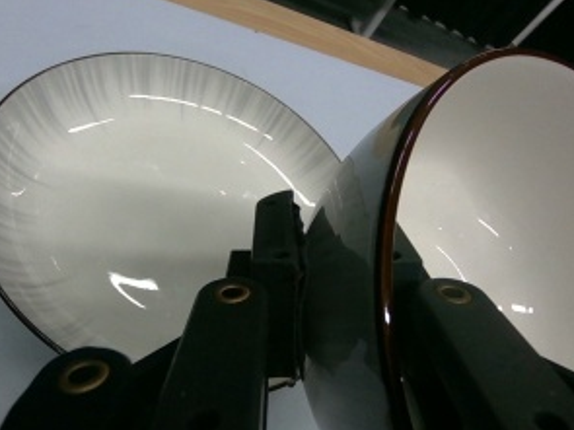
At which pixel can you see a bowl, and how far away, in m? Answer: (129, 193), 0.203 metres
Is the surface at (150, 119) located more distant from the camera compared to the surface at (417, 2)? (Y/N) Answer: N.
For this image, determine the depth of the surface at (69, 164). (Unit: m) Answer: Approx. 0.193 metres.
